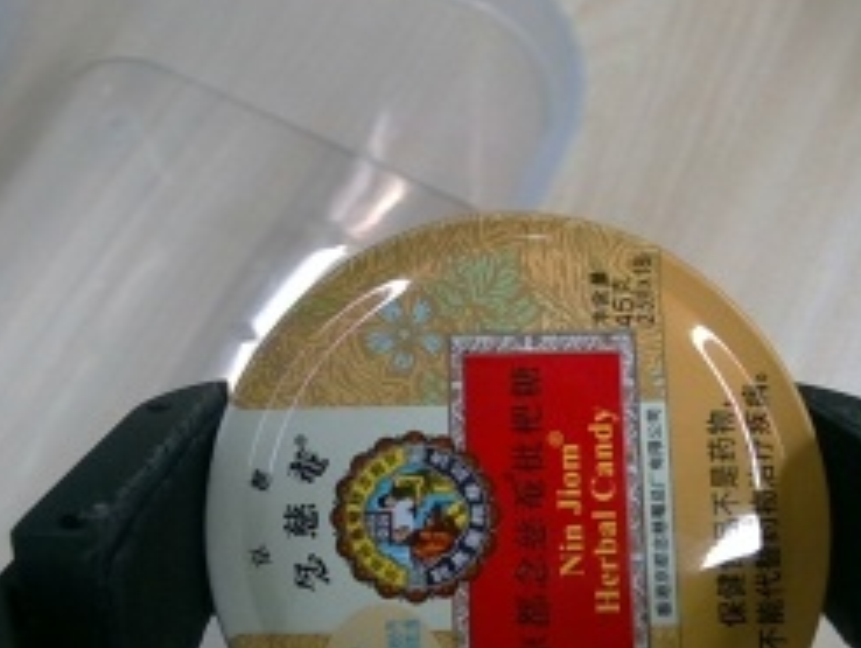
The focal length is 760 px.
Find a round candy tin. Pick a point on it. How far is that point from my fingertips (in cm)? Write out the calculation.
Where the fingertips would meet: at (502, 432), depth ≈ 11.4 cm
Round candy tin: at (516, 513), depth ≈ 8.0 cm
Forward = object depth - fingertip depth = 8.0 - 11.4 = -3.4 cm
Right of the fingertips ≈ -0.1 cm
Down from the fingertips ≈ 0.6 cm
Total distance = √(forward² + right² + down²) = √((-3.4)² + (-0.1)² + 0.6²) = 3.5 cm
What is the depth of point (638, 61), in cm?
26.8
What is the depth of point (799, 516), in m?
0.080
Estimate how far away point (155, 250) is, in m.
0.254
